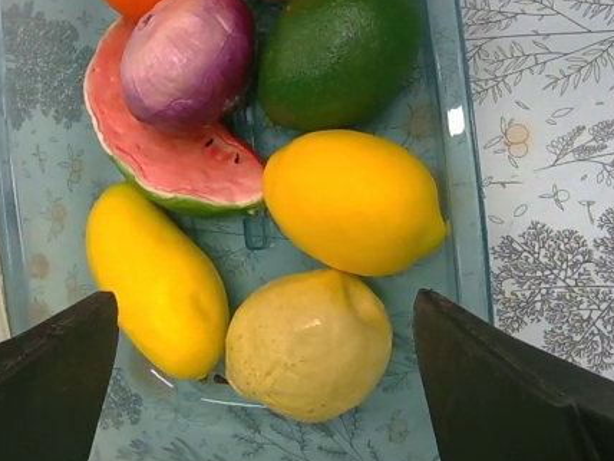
Is pulling the purple onion to the right in the photo a way to move it away from the yellow lemon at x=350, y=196?
no
When the yellow lemon and the purple onion are slid together sideways, which edge of the yellow lemon makes contact, left or right?
left
Suppose the image is mirrored so that its left and right trade places. Is the blue-tinted tray at x=191, y=460 then on the left or right side?
right
Scanning upward from the bottom edge of the image, which of the yellow lemon or the purple onion do you hit last?
the purple onion
